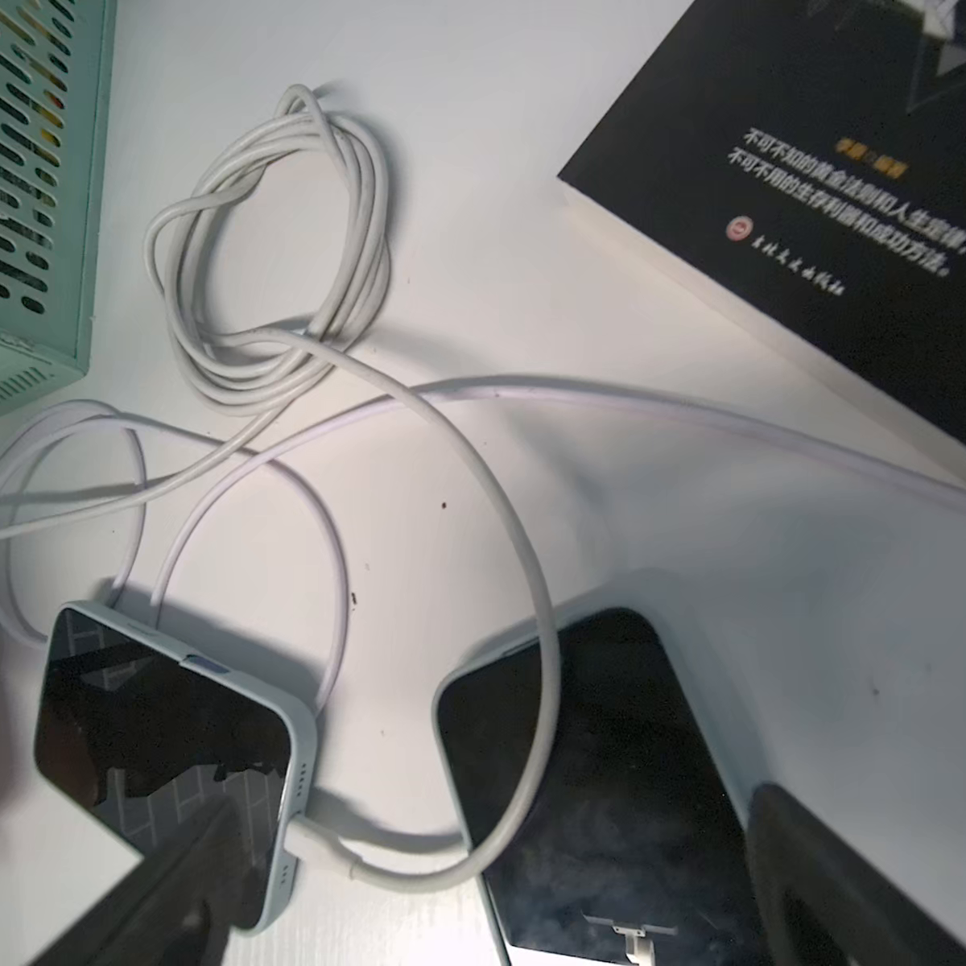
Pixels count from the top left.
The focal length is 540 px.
- How much does the wrist need to advance for the fingertips to be even with the phone @ 159,732? Use a full sentence.
- The remaining forward travel before the fingers are even with the phone @ 159,732 is 8.2 centimeters.
- How far left or right of the fingertips is the phone @ 159,732? Use a full sentence.
- For the fingers to line up with the phone @ 159,732, the hand should shift 12.2 centimeters left.
